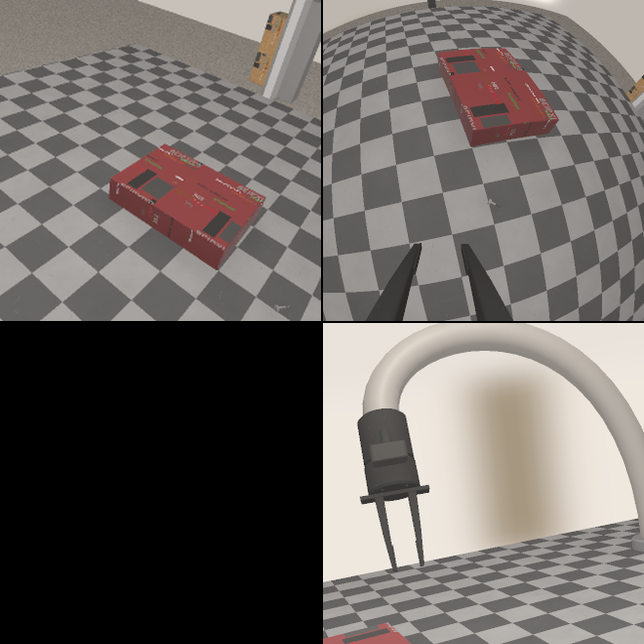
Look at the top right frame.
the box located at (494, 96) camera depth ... 24.3 centimeters
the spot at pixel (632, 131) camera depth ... 36.7 centimeters
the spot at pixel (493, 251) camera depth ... 19.3 centimeters
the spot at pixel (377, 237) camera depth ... 17.3 centimeters
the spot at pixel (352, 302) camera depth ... 12.7 centimeters
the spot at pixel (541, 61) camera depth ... 38.7 centimeters
